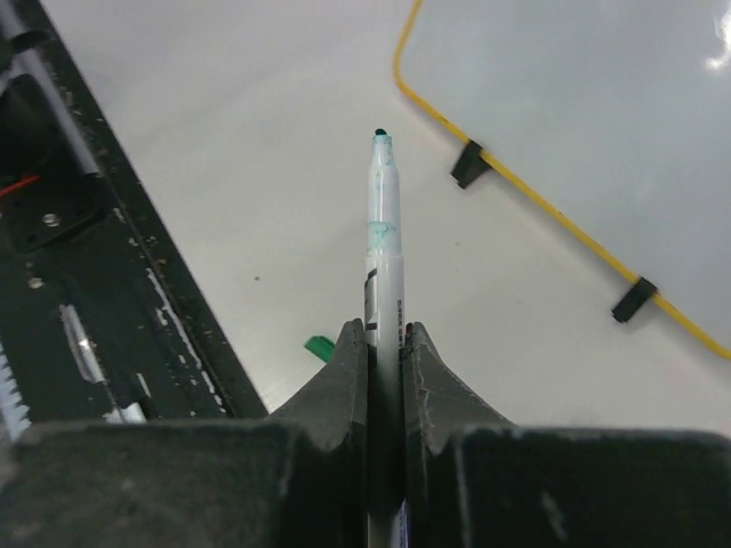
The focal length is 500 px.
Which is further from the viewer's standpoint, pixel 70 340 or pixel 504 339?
pixel 70 340

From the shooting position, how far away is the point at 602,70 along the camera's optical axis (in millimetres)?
298

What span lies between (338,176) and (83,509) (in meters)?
0.390

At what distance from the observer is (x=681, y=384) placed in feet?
1.015

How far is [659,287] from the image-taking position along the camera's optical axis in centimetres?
30.3

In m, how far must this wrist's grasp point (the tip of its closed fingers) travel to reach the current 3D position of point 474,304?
0.211

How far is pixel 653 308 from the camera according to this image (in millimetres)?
332

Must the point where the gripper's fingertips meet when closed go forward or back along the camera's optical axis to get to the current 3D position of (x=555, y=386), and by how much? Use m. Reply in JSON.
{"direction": "forward", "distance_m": 0.169}

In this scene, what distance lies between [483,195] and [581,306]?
11.4 centimetres

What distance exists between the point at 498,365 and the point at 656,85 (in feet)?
0.648

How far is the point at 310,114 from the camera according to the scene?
1.449ft

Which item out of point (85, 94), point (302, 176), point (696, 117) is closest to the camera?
point (696, 117)

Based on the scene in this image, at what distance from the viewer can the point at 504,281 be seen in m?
0.353

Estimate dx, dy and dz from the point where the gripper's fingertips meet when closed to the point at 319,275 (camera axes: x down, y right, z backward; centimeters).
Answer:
(-1.6, -4.1, -22.3)

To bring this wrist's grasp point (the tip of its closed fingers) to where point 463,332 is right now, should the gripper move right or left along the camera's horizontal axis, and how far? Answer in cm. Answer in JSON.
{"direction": "right", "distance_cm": 6.1}

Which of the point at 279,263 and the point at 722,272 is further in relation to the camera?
the point at 279,263

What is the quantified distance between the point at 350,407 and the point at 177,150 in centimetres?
41.3

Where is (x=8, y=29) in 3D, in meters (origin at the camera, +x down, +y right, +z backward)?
(-0.253, -0.368, -0.530)

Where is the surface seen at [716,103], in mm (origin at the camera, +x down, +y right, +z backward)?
(-94, 194, -260)

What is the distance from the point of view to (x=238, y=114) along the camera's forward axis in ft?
1.479

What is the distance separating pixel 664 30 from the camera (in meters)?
0.270

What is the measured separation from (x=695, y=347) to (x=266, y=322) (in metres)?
0.297

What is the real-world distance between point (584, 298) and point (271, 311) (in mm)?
225

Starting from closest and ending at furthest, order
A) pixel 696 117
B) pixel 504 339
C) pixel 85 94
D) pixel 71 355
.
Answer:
pixel 696 117, pixel 504 339, pixel 71 355, pixel 85 94

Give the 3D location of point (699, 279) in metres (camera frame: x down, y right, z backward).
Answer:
(0.003, 0.202, -0.285)

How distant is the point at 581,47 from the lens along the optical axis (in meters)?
0.304

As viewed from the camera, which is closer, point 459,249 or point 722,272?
point 722,272
